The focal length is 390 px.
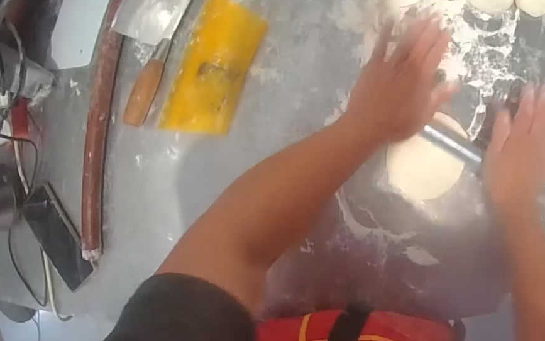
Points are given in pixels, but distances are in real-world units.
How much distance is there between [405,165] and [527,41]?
0.25 meters

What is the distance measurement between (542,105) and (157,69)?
49.0 cm

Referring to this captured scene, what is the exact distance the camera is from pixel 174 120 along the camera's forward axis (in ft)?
1.61

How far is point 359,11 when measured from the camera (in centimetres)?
44.5

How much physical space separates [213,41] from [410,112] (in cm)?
26.1

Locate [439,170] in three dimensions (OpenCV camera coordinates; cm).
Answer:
(20.4, 0.1, 44.3)

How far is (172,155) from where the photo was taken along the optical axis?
1.607 feet

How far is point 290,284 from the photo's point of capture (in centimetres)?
49.6

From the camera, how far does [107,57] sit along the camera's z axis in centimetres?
48.0

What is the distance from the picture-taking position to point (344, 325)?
404 mm

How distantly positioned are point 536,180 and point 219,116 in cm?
39.6

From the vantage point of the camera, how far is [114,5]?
47.4 centimetres

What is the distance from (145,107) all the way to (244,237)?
0.840ft

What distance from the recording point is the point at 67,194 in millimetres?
536

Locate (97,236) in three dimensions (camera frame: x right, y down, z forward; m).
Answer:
(-0.258, 0.091, 0.511)

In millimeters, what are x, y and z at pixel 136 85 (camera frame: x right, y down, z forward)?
(-182, -105, 473)

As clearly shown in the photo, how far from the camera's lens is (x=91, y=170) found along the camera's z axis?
0.49 meters

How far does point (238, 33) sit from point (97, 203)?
29.6 cm
